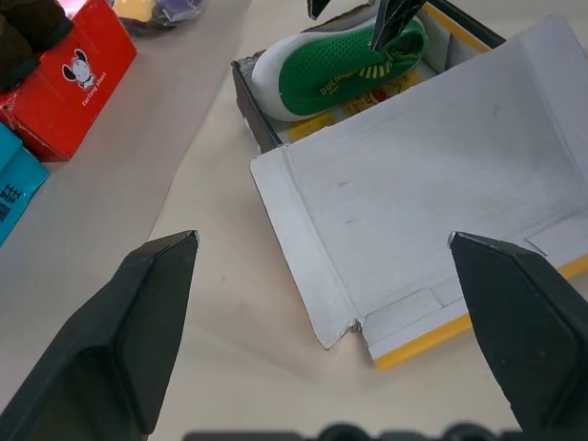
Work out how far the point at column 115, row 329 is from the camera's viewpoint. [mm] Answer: 60 millimetres
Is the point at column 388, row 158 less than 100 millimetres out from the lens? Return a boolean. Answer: False
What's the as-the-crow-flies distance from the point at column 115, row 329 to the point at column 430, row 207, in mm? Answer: 189 millimetres
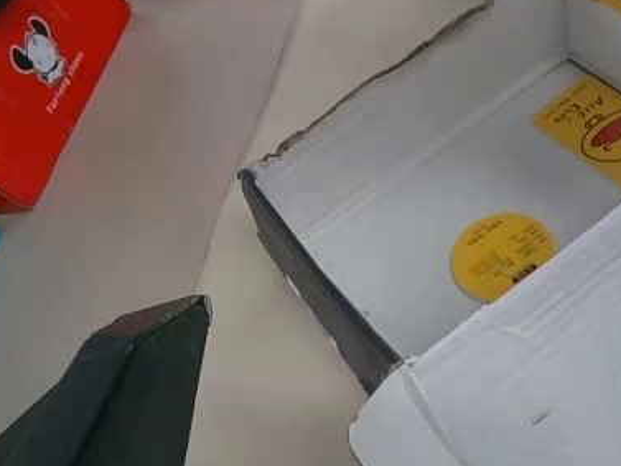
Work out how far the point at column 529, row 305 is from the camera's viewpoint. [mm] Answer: 163 millimetres
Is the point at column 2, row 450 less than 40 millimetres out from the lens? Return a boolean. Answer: False
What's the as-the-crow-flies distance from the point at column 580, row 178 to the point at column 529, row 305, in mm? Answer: 106 millimetres
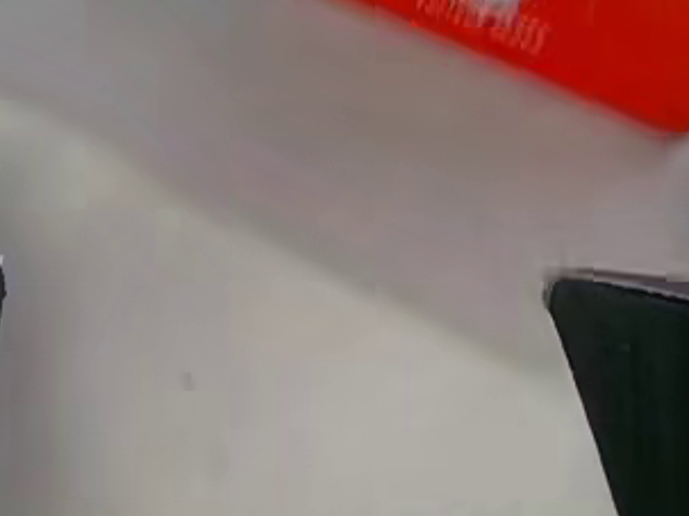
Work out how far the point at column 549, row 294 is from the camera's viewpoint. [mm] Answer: 109 millimetres
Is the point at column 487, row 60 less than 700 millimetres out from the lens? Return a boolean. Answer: True
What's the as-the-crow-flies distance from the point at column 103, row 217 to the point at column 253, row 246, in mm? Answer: 43 millimetres
